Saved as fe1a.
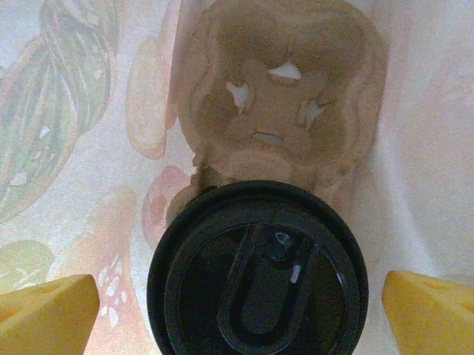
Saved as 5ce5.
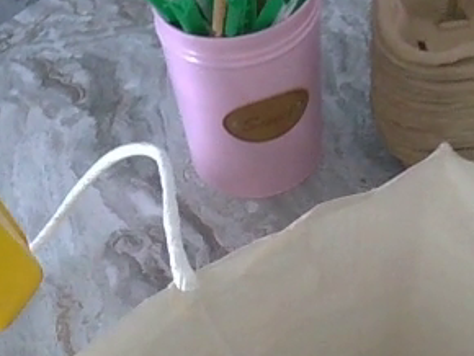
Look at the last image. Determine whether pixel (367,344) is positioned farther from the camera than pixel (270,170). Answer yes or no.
No.

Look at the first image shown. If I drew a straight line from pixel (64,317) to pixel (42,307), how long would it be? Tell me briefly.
Approximately 1.0 centimeters.

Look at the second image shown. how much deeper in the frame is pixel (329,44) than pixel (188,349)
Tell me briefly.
41.6 centimeters more distance.

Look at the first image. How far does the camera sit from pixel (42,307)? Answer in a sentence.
It's 7.0 centimeters away.

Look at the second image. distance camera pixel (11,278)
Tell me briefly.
11.4 centimeters.

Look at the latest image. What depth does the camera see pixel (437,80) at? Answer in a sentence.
That's 37.8 centimeters.

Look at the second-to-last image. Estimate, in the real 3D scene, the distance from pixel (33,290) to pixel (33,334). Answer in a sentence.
That's roughly 1.6 centimeters.

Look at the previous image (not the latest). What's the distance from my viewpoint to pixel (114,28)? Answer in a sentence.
I'd estimate 17.3 centimeters.

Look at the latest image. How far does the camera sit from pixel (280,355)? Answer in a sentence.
I'd say 19.6 centimeters.

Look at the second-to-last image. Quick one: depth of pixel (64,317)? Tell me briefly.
7.8 centimeters from the camera.

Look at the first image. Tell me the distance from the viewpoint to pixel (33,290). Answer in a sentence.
Pixel (33,290) sits about 7.9 centimeters away.

